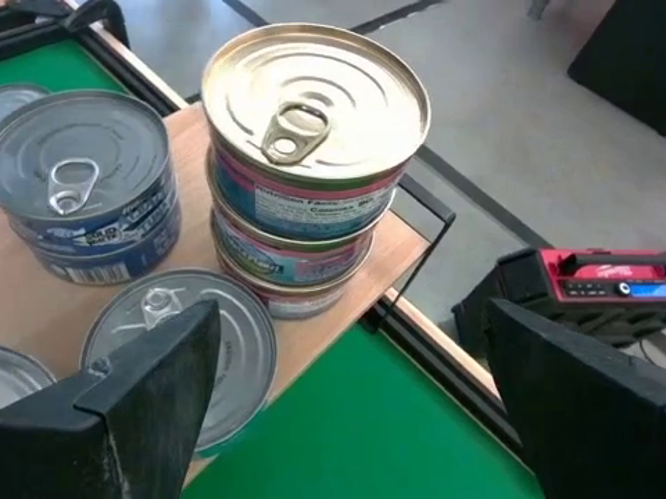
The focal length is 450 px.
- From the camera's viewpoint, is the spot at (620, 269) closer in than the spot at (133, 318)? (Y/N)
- N
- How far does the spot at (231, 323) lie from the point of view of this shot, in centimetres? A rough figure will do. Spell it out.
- Twenty-one centimetres
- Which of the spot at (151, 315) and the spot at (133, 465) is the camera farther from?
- The spot at (151, 315)
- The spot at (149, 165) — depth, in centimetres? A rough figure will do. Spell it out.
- Twenty-one centimetres
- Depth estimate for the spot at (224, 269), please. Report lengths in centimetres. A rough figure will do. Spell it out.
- Twenty-four centimetres
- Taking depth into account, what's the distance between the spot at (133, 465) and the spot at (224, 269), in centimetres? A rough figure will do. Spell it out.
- Eighteen centimetres
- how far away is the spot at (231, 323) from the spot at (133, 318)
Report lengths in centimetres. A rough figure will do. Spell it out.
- Four centimetres
